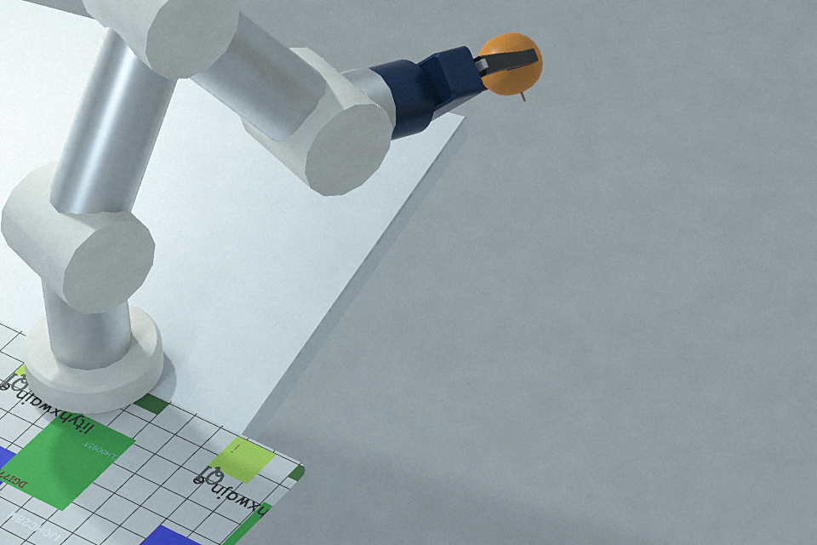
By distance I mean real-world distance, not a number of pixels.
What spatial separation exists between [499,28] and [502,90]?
157.1 centimetres

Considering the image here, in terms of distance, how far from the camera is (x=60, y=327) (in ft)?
11.937

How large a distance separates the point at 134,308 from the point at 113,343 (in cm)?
8.1

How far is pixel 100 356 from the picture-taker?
3.656m

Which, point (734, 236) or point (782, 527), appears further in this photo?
point (734, 236)

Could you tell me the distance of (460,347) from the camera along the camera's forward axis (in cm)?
491.1

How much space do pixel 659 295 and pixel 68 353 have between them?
1.466 metres

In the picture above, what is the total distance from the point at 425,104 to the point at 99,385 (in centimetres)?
42.0

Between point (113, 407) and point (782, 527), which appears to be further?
point (782, 527)

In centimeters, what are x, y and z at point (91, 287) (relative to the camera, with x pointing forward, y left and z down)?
(356.9, 29.6, 1.4)

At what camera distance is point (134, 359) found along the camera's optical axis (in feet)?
12.050

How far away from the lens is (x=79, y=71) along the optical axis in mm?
4067

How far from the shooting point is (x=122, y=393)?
3659 mm

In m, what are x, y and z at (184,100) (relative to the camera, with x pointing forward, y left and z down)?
(4.022, 0.236, -0.182)

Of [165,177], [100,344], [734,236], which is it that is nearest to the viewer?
[100,344]

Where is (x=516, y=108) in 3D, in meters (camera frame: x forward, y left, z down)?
(5.267, -0.149, -0.226)

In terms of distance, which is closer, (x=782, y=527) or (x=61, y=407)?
(x=61, y=407)

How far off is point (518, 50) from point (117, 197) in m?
0.495

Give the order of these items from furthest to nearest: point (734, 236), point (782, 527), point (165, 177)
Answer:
1. point (734, 236)
2. point (782, 527)
3. point (165, 177)

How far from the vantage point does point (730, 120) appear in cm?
522.8

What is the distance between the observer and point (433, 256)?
198.59 inches

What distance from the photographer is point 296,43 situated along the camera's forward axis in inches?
212.50

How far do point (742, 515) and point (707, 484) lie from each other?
0.225 feet
